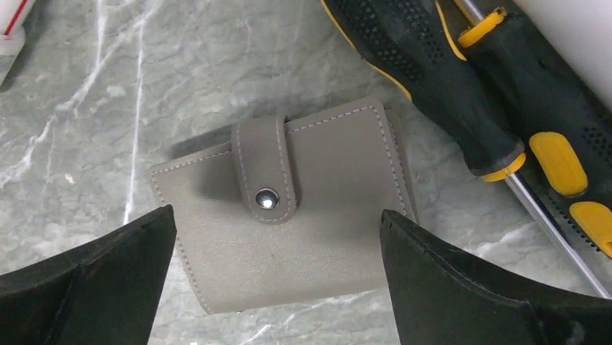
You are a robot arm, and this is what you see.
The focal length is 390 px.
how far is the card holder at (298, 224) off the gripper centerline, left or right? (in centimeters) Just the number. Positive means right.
0.9

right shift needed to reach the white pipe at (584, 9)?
Yes

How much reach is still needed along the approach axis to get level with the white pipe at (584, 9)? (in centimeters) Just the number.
2.5

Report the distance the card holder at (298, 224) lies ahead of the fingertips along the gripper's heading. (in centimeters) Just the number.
0.7

